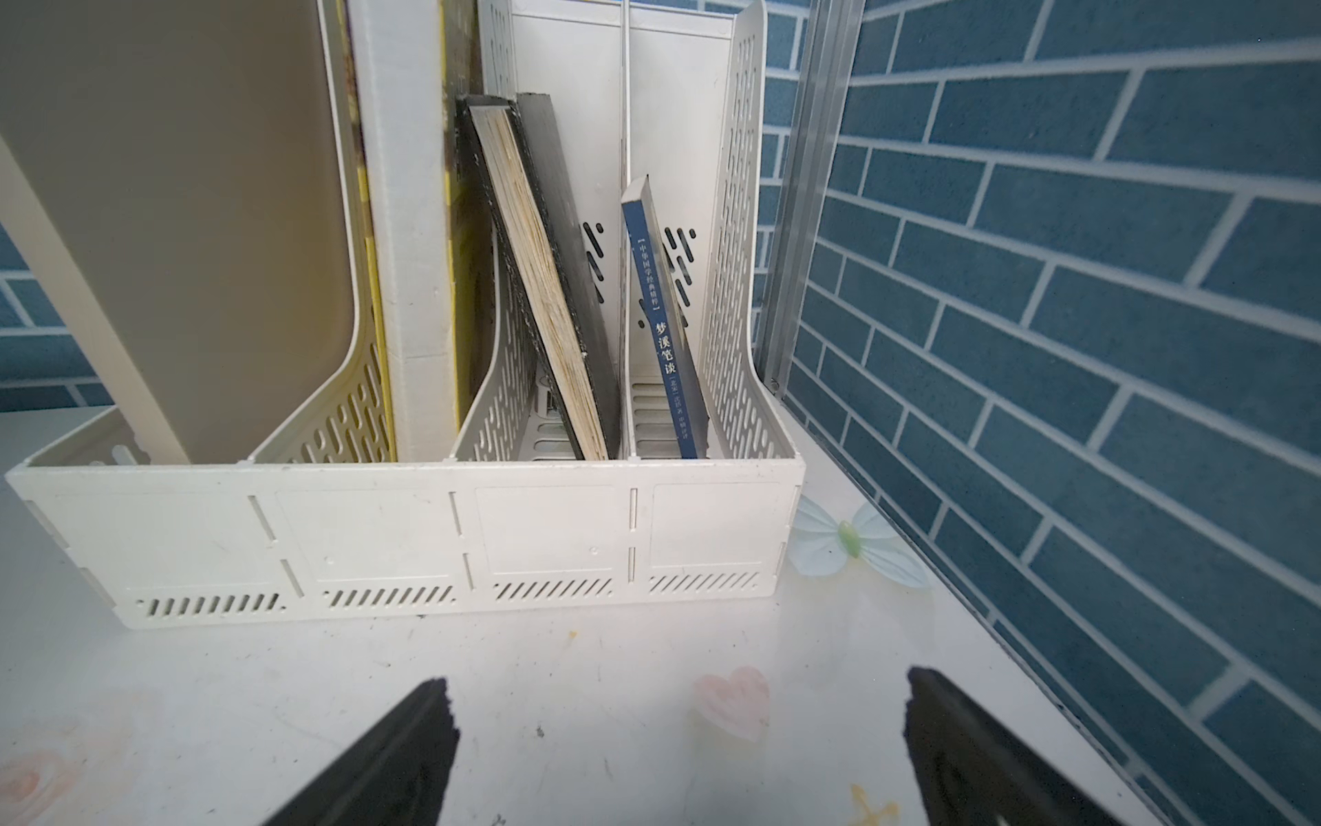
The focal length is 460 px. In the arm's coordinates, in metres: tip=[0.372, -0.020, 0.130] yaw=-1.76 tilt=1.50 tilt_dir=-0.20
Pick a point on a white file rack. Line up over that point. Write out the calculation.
White file rack: pixel (429, 529)
Spot straight below the gripper: below the picture
Offset right in the picture ~ -0.108 m
Offset up in the picture ~ 0.108 m
Picture right, in the arm's axes = (cos(yaw), sin(yaw)) = (cos(-1.76), sin(-1.76)) = (-0.188, -0.982)
Picture up, in the arm's axes = (-sin(yaw), cos(yaw)) = (0.982, -0.188)
Move = offset right * picture right + offset up * picture up = -0.108 * (-0.188, -0.982) + 0.108 * (0.982, -0.188) = (0.126, 0.086) m
New position = tip + move = (0.372, -0.020) + (0.126, 0.086) = (0.498, 0.066) m
Distance to move = sqrt(0.126**2 + 0.086**2) = 0.153 m
Lined up before the move (within 0.02 m)? 0.153 >= 0.02, so no
